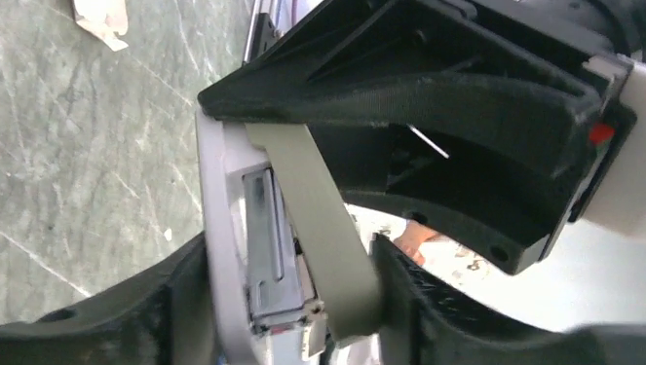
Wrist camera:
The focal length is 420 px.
In this picture, how far from the camera is point <81, 265>, in centimetres?
=> 25.7 cm
Could you figure out which of point <122, 356> and point <265, 85> is farther away?
=> Point <265, 85>
For this photo, is point <346, 129> or point <498, 32> closer to the camera?
=> Point <498, 32>
